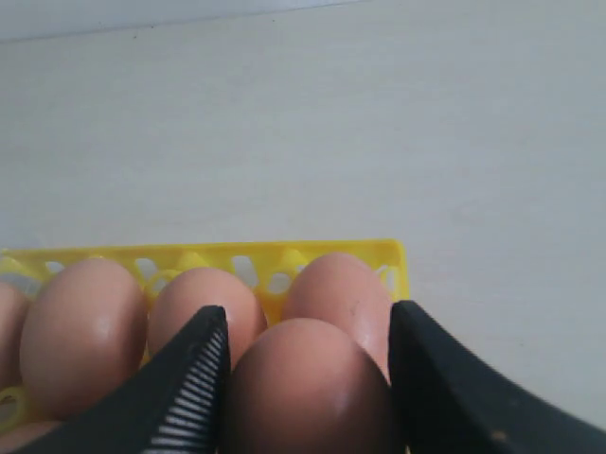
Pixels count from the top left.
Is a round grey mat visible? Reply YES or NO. NO
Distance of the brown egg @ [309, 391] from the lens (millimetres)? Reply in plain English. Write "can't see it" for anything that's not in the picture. Roughly 90 mm from the viewpoint.
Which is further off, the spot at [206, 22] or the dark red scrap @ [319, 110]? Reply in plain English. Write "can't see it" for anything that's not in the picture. can't see it
